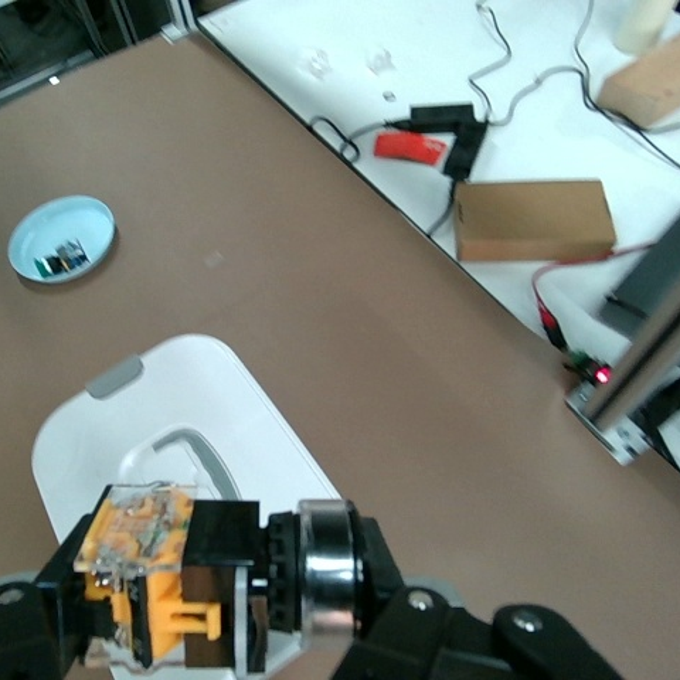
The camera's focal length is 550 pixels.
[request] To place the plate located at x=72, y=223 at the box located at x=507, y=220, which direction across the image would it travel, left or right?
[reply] Right.
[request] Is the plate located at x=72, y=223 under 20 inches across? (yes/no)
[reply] Yes.
